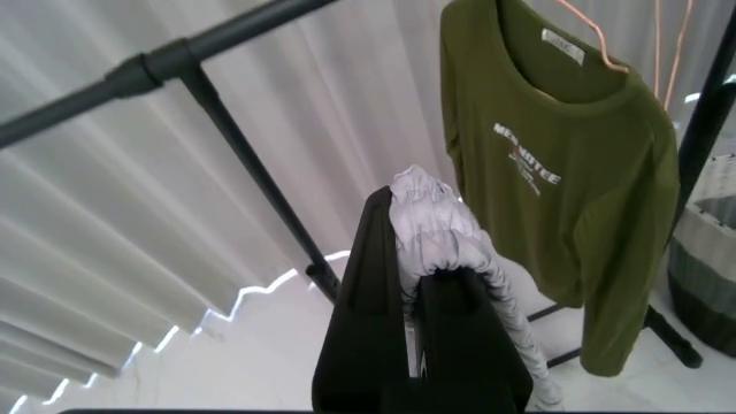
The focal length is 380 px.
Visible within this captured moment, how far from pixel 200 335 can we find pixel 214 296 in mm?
193

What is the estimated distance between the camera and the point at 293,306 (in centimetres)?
151.2

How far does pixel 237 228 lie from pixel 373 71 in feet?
2.402

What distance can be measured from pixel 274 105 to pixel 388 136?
0.393 m

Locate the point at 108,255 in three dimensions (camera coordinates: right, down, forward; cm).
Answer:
(-87.2, 15.7, 125.2)

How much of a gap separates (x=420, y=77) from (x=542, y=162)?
0.691m

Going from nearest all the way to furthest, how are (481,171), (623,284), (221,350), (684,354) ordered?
(623,284) < (481,171) < (684,354) < (221,350)

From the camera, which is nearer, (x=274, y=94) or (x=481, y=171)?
(x=481, y=171)

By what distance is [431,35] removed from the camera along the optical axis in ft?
3.464

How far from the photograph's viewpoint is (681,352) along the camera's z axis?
0.977 metres

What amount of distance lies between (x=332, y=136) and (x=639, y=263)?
925 millimetres

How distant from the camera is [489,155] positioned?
705 mm

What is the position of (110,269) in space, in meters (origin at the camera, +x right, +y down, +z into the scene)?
(-0.887, 0.209, 1.284)

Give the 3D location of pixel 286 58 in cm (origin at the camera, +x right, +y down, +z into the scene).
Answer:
(-21.4, -41.2, 100.8)

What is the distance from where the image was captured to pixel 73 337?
4.614 feet

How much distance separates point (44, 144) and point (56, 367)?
0.986 meters

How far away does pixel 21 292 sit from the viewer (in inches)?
48.08

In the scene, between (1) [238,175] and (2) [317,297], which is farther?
(2) [317,297]

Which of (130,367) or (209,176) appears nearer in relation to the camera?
(209,176)

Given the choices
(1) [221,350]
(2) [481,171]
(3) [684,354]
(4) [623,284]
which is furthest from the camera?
(1) [221,350]

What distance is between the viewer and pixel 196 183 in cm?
119.3

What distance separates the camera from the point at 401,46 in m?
1.067

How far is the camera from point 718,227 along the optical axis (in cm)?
73.5
